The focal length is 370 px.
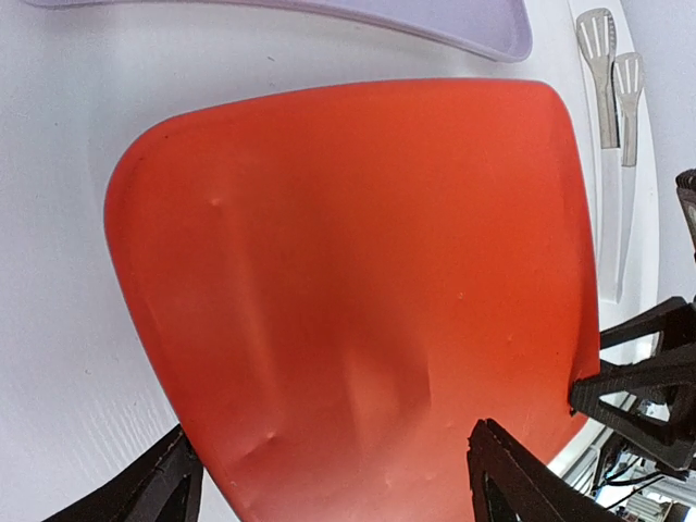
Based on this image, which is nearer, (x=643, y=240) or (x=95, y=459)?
(x=95, y=459)

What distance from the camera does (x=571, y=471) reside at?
0.329 metres

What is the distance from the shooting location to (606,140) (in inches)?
10.83

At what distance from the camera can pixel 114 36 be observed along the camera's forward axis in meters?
0.108

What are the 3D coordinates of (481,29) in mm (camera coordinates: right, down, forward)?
(92, -145, 197)

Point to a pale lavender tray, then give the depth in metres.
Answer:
(435,27), 0.179 metres

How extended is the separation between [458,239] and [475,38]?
0.164 m

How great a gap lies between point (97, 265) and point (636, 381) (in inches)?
9.18

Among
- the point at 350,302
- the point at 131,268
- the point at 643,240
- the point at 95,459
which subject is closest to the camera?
the point at 131,268

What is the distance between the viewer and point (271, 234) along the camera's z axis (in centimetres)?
8.4

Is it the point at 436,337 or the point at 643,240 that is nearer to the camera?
the point at 436,337

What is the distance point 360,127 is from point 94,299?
109 millimetres

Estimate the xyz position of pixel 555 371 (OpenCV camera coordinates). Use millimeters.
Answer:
(98, 53, 143)

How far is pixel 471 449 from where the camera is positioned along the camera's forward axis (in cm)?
9.2

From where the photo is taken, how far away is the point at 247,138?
0.261 ft

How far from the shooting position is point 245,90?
0.445 ft

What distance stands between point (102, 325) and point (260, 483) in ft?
0.269

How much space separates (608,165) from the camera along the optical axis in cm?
28.1
